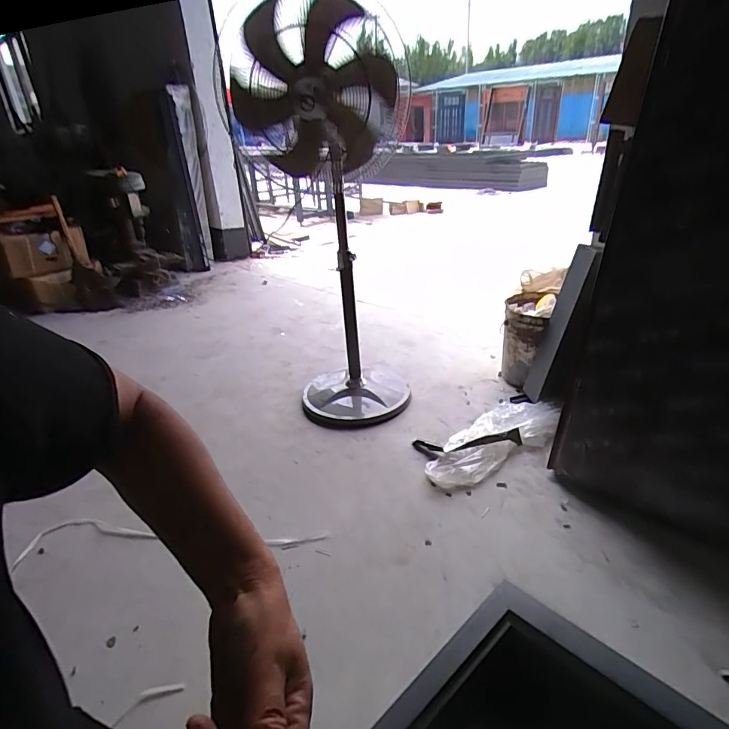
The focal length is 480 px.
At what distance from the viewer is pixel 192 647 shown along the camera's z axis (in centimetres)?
106.9

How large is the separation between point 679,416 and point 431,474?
687 millimetres

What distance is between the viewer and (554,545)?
1276 mm

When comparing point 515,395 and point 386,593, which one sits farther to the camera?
point 515,395

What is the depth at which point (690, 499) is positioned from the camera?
49.88 inches

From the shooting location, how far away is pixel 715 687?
36.76 inches

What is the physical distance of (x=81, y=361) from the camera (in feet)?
1.08

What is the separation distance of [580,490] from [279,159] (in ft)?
4.64

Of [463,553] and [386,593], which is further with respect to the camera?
[463,553]

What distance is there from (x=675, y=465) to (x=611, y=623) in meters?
0.46

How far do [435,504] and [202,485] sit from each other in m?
1.13

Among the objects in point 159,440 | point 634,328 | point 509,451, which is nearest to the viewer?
point 159,440

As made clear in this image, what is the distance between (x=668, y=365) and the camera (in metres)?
1.22

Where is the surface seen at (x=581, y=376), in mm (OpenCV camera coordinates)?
(623, 35, 1378)

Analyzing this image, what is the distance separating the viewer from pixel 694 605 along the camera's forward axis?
3.581 ft

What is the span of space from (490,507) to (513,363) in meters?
0.78

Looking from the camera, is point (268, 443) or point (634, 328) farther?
point (268, 443)

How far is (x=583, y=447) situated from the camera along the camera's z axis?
1409 millimetres

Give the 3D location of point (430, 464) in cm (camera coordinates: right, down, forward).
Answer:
(21.1, 32.2, 152.9)

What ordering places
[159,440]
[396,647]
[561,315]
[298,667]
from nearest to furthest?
[298,667] < [159,440] < [396,647] < [561,315]

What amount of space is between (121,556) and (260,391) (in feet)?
3.18

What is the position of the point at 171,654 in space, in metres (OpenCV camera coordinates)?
(-0.432, 0.648, 1.049)

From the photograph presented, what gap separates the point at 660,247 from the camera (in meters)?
1.13
